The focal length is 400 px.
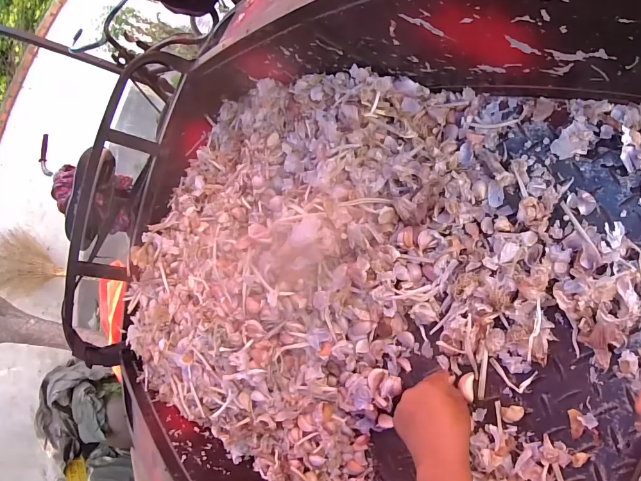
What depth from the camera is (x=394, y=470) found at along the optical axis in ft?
1.493

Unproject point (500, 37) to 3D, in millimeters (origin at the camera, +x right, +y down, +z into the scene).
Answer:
(153, -199, 311)

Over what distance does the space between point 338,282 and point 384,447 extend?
0.745 feet

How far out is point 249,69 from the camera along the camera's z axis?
0.686 metres

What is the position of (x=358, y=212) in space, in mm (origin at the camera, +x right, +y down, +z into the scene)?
(49, -35, 505)

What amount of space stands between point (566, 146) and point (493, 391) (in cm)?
28.5

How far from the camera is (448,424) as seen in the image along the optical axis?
1.072 feet

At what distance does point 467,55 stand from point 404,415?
38.2cm

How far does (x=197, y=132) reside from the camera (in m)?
0.837

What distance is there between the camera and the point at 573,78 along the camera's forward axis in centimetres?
31.8

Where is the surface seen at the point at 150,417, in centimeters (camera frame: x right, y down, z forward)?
(-32.1, 28.3, 59.7)

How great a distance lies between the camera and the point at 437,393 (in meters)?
0.349

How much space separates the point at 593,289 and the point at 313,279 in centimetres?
33.9

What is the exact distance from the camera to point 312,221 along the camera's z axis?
49.6cm

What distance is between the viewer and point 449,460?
1.004 feet

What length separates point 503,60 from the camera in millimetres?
348
